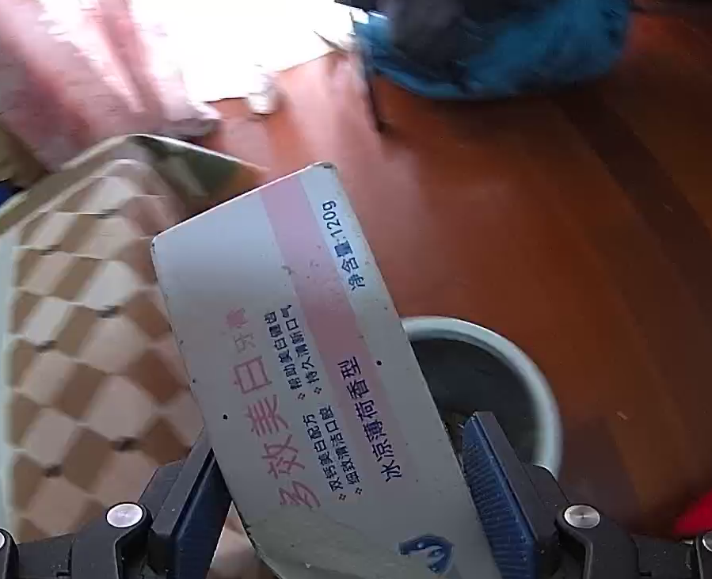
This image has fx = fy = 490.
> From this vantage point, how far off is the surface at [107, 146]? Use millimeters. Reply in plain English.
Relative to the camera, the surface at [107, 146] sits at a depth of 506 millimeters.
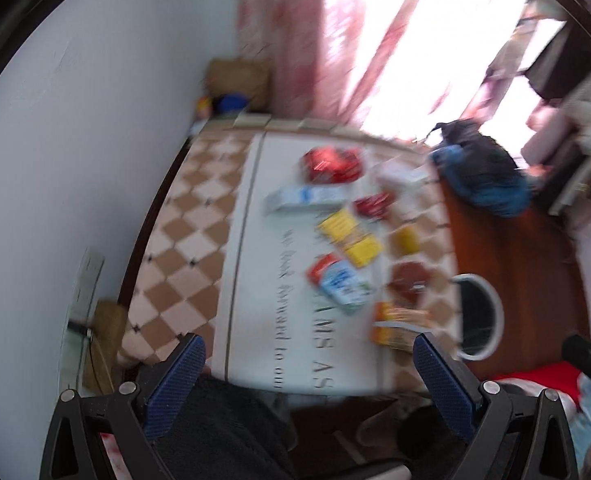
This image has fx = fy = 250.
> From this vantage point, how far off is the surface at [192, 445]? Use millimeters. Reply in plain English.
Relative to the camera, the surface at [192, 445] sits at a depth of 180 millimeters.
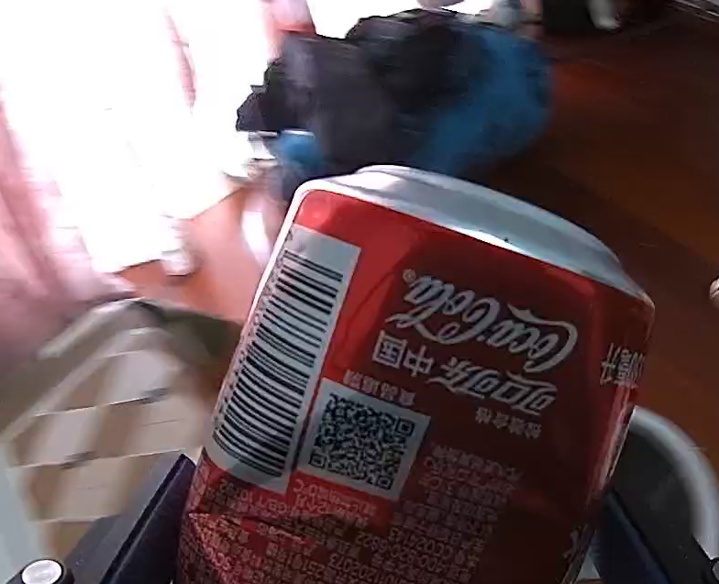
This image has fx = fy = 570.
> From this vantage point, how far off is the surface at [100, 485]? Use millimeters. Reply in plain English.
Relative to the camera, the surface at [100, 485] sits at a depth of 361 millimeters.
